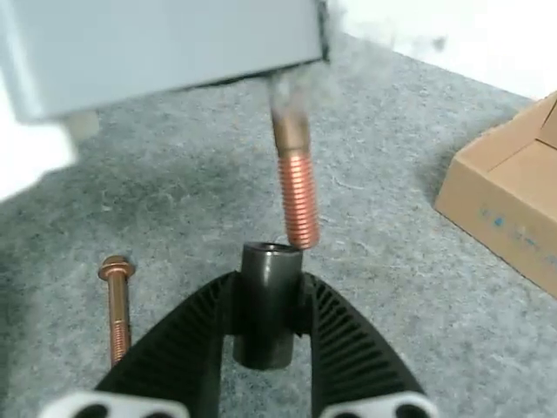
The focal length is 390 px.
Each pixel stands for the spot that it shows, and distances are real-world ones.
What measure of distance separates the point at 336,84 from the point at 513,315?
287 millimetres

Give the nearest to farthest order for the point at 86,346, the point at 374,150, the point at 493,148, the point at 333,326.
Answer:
1. the point at 333,326
2. the point at 86,346
3. the point at 493,148
4. the point at 374,150

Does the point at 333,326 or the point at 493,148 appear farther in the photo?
the point at 493,148

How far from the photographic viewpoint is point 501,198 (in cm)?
24.7

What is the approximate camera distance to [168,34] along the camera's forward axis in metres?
0.070

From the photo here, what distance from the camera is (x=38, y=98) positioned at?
0.061 metres

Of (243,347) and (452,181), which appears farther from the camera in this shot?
(452,181)

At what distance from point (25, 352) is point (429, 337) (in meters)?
0.229

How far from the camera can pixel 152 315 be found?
23.6 centimetres

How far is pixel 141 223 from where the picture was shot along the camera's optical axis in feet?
0.938

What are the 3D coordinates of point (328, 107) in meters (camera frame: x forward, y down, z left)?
(0.395, -0.102, -0.040)

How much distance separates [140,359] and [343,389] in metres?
0.043

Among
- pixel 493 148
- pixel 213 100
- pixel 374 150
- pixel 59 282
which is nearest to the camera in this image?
pixel 59 282

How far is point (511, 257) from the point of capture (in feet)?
0.855

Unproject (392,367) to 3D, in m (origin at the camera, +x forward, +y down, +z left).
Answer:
(0.085, 0.034, -0.022)

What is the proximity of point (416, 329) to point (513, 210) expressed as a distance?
96mm

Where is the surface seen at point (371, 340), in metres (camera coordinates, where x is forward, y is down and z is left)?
(0.094, 0.031, -0.020)

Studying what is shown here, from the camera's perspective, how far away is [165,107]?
0.390 m

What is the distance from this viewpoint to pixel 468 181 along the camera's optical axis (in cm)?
26.1

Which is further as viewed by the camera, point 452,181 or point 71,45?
point 452,181

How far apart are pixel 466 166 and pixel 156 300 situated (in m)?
0.215

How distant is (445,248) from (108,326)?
22.2cm

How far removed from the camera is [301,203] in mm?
107
